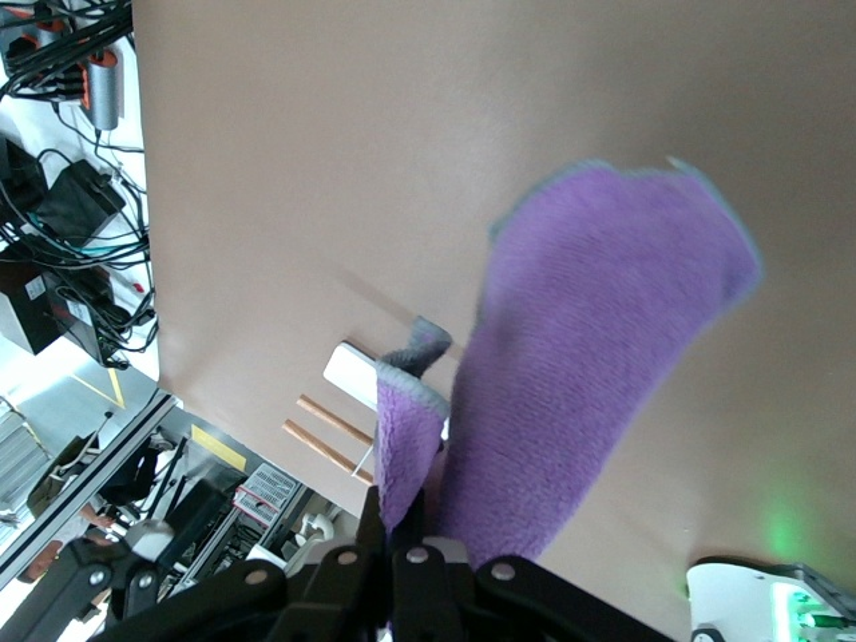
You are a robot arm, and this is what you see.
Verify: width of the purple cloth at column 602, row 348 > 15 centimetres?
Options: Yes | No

No

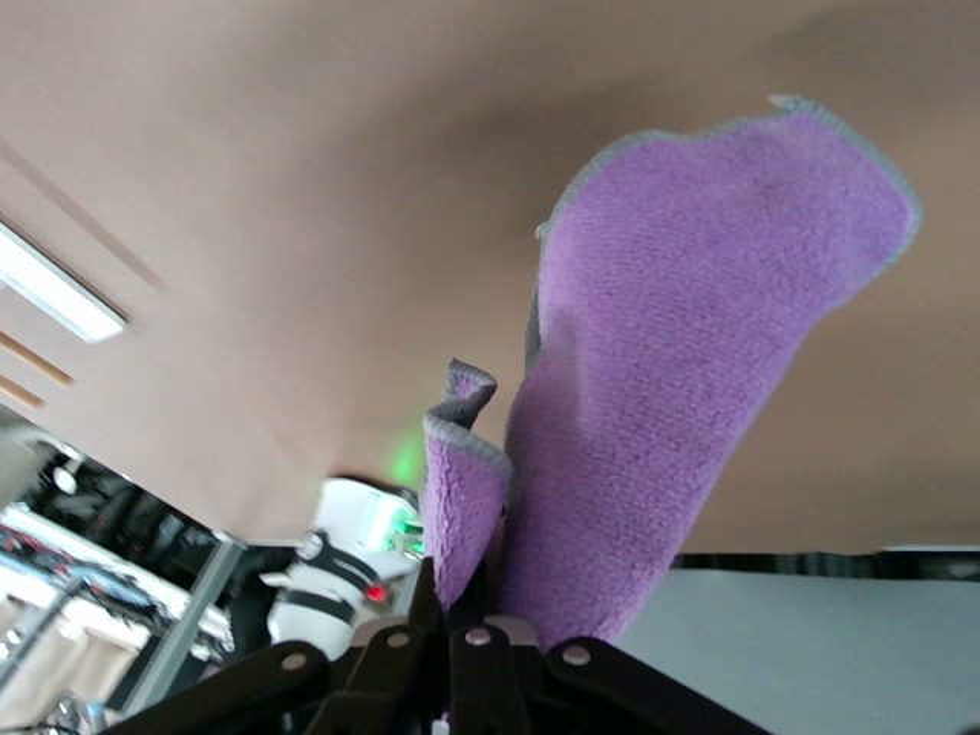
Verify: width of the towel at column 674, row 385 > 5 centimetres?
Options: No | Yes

Yes

